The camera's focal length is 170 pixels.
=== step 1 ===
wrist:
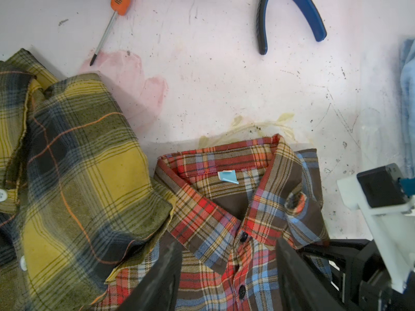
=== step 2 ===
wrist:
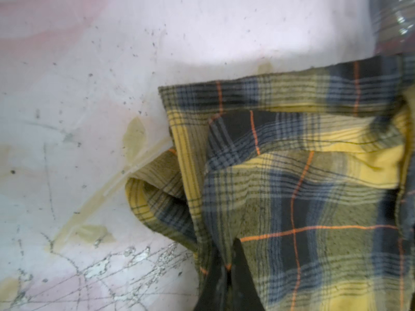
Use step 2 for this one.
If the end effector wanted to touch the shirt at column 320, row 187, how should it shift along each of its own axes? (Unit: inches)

right 2.5 inches, then up 0.5 inches, then forward 1.4 inches

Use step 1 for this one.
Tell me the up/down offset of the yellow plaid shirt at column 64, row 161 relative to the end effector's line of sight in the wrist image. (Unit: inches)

up 0.1 inches

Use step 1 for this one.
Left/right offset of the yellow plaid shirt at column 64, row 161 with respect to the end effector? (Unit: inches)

left 6.4 inches

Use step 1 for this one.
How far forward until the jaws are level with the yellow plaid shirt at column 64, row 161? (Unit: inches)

approximately 3.4 inches

